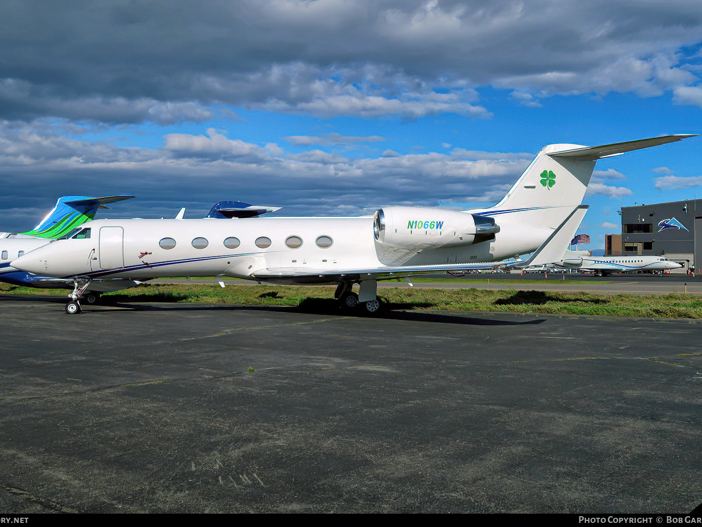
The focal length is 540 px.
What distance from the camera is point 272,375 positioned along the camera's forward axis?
8046mm

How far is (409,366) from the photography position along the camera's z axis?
8.83 m

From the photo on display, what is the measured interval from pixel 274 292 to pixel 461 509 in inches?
892

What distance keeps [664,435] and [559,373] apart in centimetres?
294

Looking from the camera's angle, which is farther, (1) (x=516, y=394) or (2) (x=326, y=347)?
(2) (x=326, y=347)

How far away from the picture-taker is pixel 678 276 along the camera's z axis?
60716 mm

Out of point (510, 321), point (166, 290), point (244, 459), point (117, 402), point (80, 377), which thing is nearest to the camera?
point (244, 459)

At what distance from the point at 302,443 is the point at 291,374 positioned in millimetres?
3193

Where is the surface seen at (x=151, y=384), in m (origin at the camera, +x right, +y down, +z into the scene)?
(-2.73, 1.65, 7.39)

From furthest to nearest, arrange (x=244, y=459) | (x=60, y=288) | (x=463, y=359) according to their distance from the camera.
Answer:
1. (x=60, y=288)
2. (x=463, y=359)
3. (x=244, y=459)

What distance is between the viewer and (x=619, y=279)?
161ft

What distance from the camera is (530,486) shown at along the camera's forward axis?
161 inches

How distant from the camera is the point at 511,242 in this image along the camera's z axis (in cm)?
1789

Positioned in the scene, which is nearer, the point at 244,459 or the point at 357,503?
the point at 357,503

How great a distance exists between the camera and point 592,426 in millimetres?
5616

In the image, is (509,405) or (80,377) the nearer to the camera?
(509,405)

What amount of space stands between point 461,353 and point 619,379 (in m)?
2.87

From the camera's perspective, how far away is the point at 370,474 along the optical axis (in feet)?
14.0

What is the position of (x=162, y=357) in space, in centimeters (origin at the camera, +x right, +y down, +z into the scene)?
(-330, 165, 946)

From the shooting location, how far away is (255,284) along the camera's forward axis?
4005cm

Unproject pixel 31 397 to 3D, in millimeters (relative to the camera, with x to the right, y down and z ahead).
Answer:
(-3934, 1647, 6624)

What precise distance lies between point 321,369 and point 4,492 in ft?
16.8

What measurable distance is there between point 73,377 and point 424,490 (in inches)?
232
